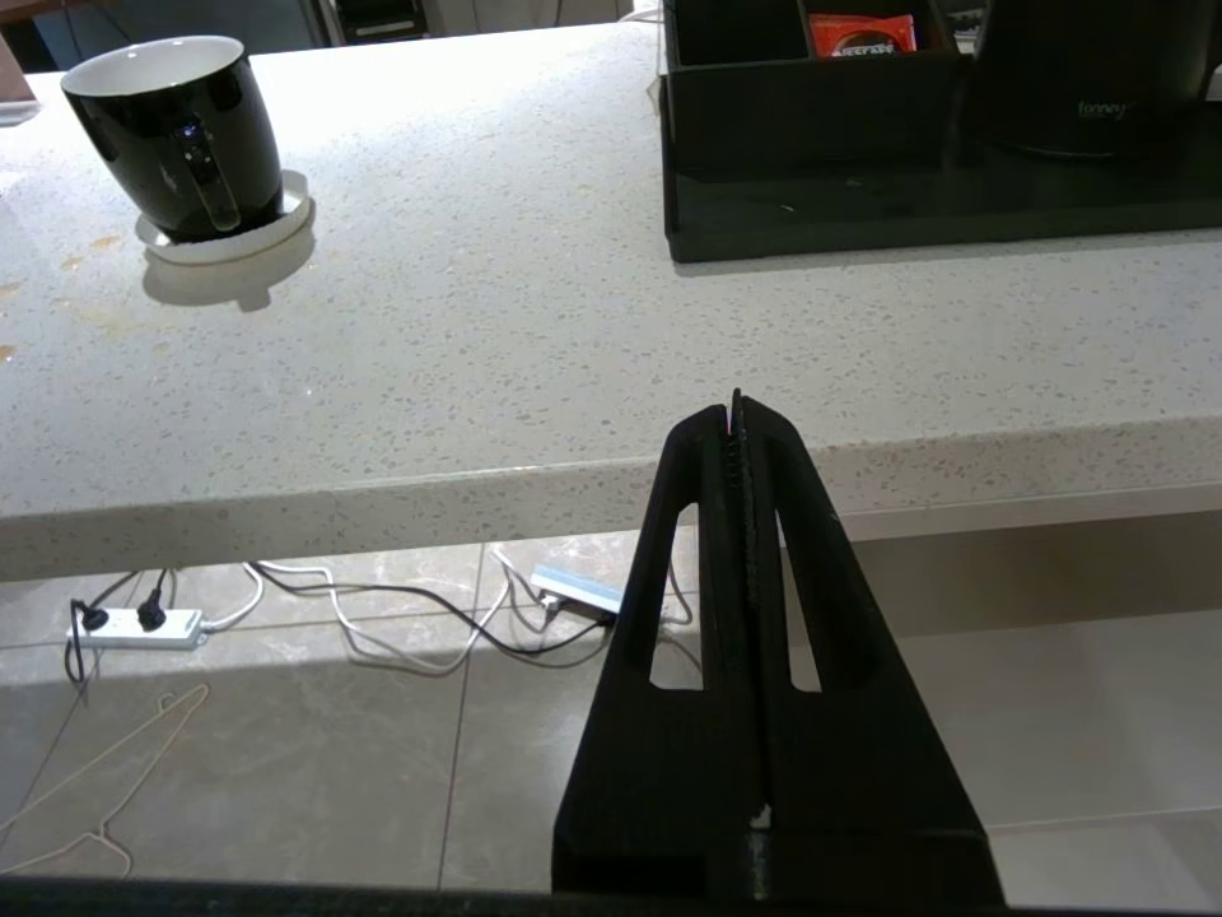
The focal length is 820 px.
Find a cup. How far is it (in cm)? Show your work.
Location: (180, 135)
Edges: (113, 176), (268, 114)
Span in the image = √((268 − 113)² + (176 − 114)²) = 167 px
Real span ≈ 8.5 cm
Depth = focal length × real span / span in the image = 820 × 8.5 / 167 = 41.7 cm
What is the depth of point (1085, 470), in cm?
34.0
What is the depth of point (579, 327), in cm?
39.2
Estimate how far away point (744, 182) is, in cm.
48.7
